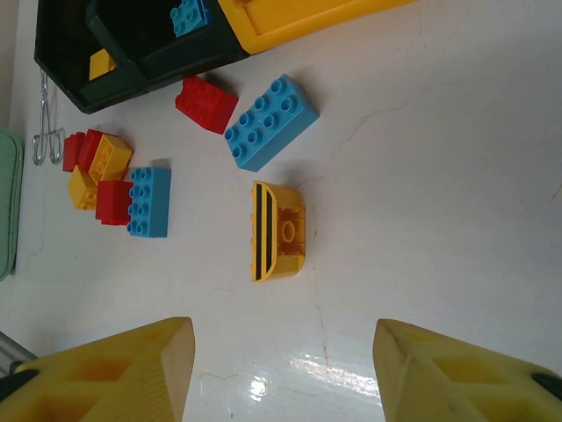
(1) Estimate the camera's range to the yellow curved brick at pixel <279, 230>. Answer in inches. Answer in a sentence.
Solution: Relative to the camera, the yellow curved brick at pixel <279, 230> sits at a depth of 8.2 inches.
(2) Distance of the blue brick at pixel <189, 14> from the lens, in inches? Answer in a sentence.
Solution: Measured from the camera, the blue brick at pixel <189, 14> is 11.1 inches away.
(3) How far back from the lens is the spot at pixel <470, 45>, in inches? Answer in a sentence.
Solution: The range from the camera to the spot at pixel <470, 45> is 6.9 inches.
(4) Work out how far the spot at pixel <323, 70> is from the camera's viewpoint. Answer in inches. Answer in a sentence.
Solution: Along the camera's viewing axis, the spot at pixel <323, 70> is 8.9 inches out.
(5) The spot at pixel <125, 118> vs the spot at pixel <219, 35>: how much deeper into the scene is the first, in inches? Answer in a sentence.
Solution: Compared with the spot at pixel <219, 35>, the spot at pixel <125, 118> is farther from the lens by 5.8 inches.
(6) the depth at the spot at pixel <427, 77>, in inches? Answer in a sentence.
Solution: The z-distance from the camera to the spot at pixel <427, 77> is 7.3 inches.
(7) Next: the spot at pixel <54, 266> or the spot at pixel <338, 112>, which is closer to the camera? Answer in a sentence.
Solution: Weighing the spot at pixel <54, 266> against the spot at pixel <338, 112> for camera distance, the nearer is the spot at pixel <338, 112>.
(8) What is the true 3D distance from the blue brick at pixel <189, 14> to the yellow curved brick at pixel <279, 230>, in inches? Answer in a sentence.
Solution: The direct distance between the blue brick at pixel <189, 14> and the yellow curved brick at pixel <279, 230> works out to 8.0 inches.
